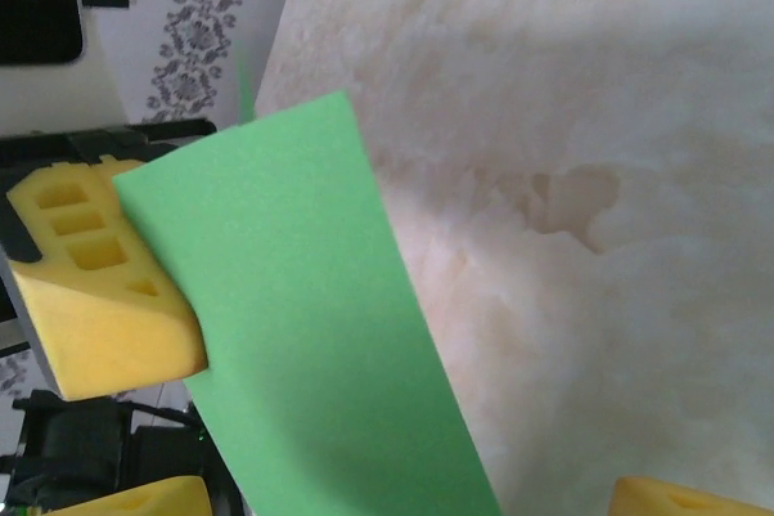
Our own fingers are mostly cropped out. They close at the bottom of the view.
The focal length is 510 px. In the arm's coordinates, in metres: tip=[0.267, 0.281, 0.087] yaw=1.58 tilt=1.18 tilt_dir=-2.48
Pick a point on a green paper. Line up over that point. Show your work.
Green paper: at (325, 400)
Where the gripper would land: (411, 504)
Offset right in the picture ≈ 0.006 m, after correcting for the viewing angle (in raw pixels, the point is left of the landing spot)
Offset up in the picture ≈ 0.016 m
Picture right, in the arm's axes = (cos(yaw), sin(yaw)) = (cos(1.58), sin(1.58)) = (-0.009, 1.000)
Picture up, in the arm's axes = (-sin(yaw), cos(yaw)) = (-1.000, -0.009)
Move = offset right × picture right + offset up × picture up = 0.006 × (-0.009, 1.000) + 0.016 × (-1.000, -0.009) = (-0.016, 0.006) m
New position = tip + move = (0.267, 0.281) + (-0.016, 0.006) = (0.251, 0.287) m
Distance to move = √((-0.016)² + 0.006²) = 0.017 m
Already lined up (within 0.02 m)? 0.017 < 0.02, so yes
